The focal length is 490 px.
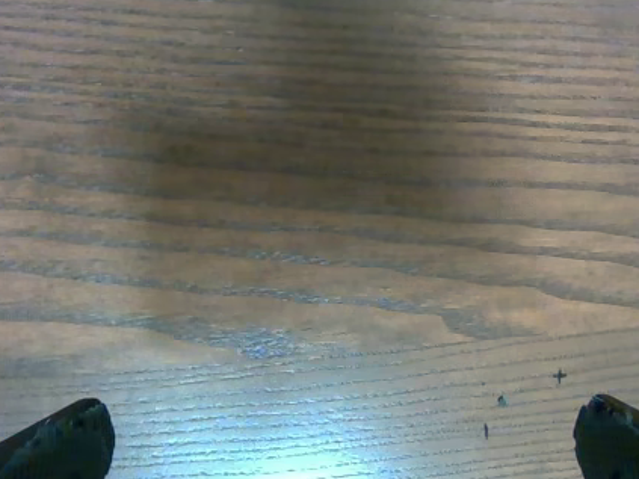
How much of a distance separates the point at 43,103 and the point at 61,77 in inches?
0.45

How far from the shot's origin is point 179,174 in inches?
7.29

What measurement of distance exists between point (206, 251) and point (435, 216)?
9.0 centimetres

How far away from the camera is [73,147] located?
18.2 centimetres

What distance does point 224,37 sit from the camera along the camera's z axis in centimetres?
19.1

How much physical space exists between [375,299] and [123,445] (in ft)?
0.345

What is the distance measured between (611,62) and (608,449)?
0.186m

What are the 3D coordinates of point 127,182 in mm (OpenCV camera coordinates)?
(-70, -21, 183)

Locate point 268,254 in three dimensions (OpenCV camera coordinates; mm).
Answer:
(-19, 6, 187)

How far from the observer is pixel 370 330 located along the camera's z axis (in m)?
0.189

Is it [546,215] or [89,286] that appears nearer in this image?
[89,286]

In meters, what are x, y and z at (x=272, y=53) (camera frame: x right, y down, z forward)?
(-0.018, -0.072, 0.193)

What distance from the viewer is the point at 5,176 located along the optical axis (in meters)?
0.179

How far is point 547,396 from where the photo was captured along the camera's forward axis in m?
0.194

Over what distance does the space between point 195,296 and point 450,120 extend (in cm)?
12.2

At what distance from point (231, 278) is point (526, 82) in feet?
0.479

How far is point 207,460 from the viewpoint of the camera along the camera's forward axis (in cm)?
17.9

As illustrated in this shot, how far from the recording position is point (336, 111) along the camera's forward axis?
194mm

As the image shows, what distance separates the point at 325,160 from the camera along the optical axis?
0.192 meters
